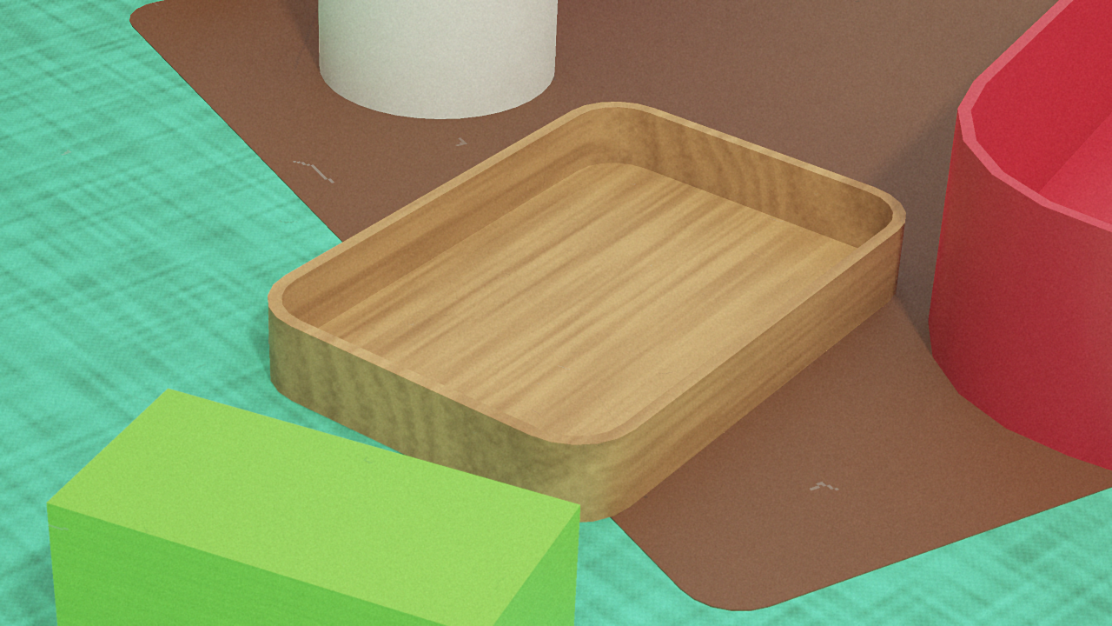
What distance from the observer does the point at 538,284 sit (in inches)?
20.08

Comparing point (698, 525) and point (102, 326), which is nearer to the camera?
point (698, 525)

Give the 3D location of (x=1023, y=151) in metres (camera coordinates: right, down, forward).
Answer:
(0.105, -0.036, 0.533)

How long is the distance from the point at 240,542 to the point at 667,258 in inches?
7.12

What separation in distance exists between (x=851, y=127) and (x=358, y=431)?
178 mm

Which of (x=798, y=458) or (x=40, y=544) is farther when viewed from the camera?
(x=798, y=458)

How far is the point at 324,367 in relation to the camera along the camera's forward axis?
1.520ft

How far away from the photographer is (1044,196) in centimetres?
55.3

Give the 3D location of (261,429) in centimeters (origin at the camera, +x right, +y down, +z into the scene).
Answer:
(-4.8, 1.9, 38.9)

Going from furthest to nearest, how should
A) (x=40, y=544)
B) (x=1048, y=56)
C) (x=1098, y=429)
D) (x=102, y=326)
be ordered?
(x=1048, y=56) > (x=102, y=326) > (x=1098, y=429) > (x=40, y=544)

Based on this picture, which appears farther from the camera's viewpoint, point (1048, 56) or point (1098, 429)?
point (1048, 56)

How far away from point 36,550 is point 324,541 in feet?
0.291

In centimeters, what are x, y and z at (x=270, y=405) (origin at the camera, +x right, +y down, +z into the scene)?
(-5.7, 1.8, 47.3)

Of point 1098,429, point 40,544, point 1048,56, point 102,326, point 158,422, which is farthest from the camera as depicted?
point 1048,56

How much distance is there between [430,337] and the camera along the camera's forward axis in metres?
0.490

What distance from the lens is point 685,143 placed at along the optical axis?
54.7 centimetres

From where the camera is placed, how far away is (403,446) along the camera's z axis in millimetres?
459

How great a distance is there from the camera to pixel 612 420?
467 mm

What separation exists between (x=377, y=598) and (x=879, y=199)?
0.670 ft

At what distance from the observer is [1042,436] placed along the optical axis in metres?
0.470

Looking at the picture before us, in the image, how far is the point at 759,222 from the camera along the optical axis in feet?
1.763

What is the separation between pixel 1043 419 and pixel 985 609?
0.056m
